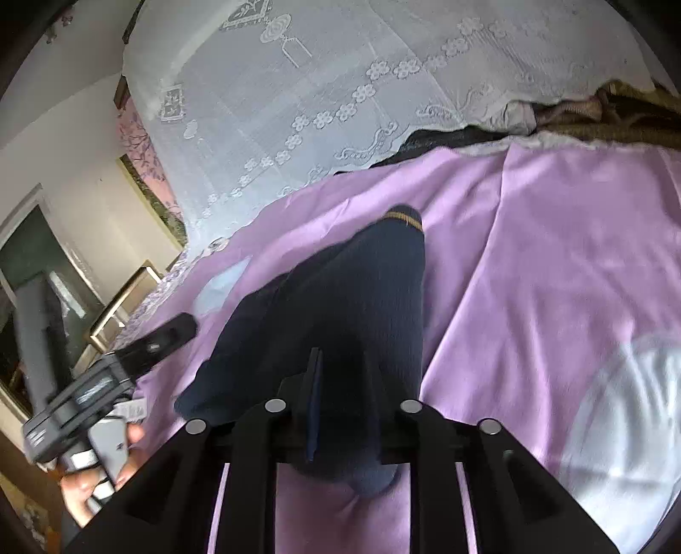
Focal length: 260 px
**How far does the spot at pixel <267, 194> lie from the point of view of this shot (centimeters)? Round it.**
Roughly 72 centimeters.

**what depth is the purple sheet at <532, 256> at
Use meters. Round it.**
Roughly 0.18 meters.

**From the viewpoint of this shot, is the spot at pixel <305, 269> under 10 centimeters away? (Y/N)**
N.

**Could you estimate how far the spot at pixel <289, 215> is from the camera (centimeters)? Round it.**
Roughly 52 centimeters.

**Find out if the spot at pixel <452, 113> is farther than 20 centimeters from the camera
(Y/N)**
Y.

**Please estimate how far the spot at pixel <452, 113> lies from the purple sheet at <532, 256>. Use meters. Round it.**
Roughly 0.38 meters.

